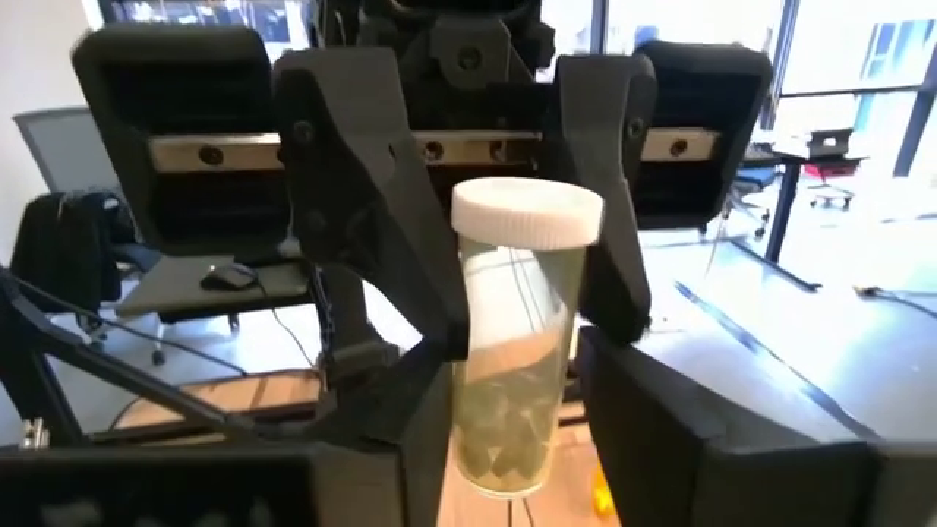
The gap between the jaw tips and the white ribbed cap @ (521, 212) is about 4.0 cm.
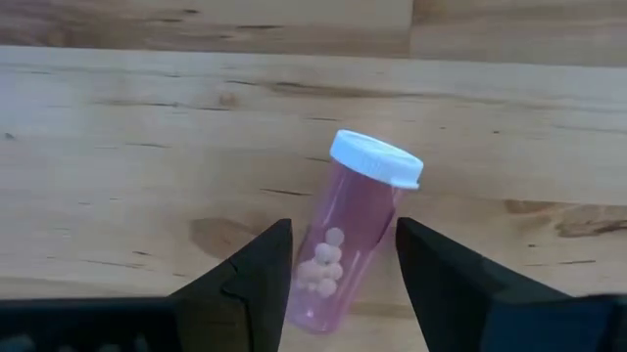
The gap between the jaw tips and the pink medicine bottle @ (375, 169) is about 2.9 cm.
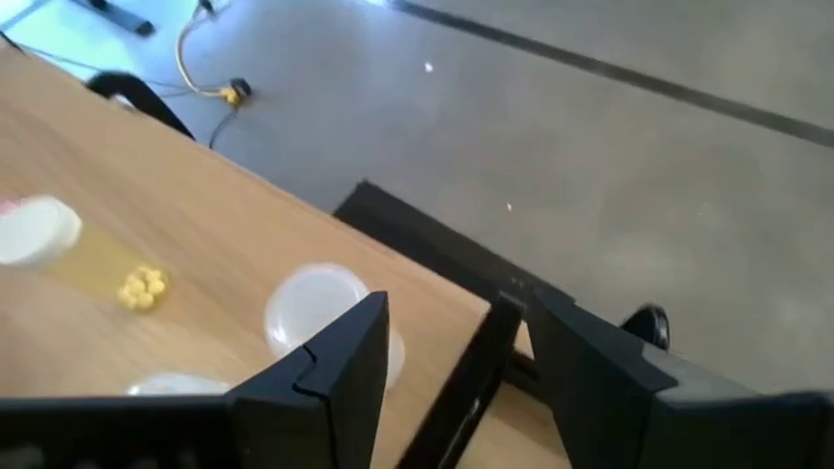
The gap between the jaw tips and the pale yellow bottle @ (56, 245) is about 14.1 cm.
